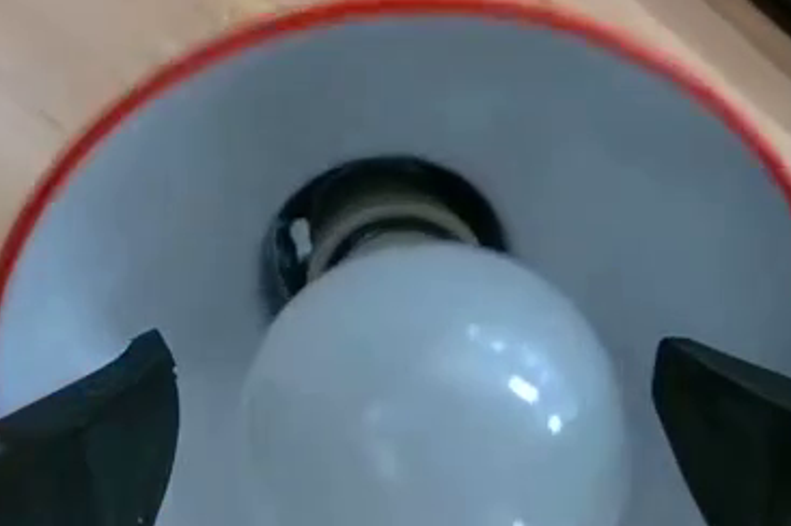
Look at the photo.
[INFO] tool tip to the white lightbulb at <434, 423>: 12 millimeters.
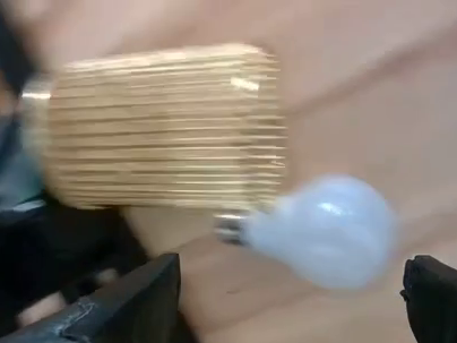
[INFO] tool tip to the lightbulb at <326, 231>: 100 millimeters.
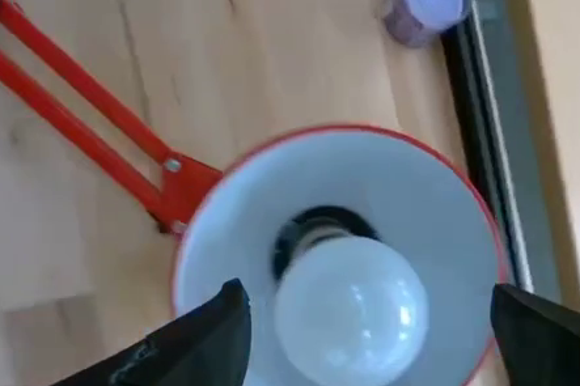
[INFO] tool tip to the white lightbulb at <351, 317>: 47 millimeters.
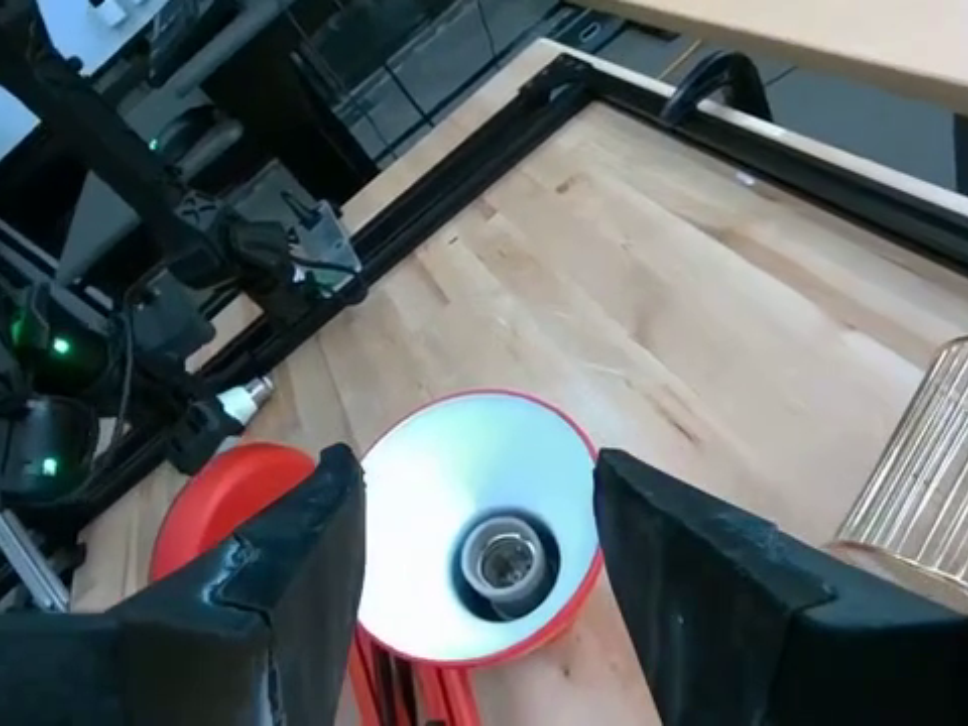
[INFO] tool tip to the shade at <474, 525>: 237 millimeters.
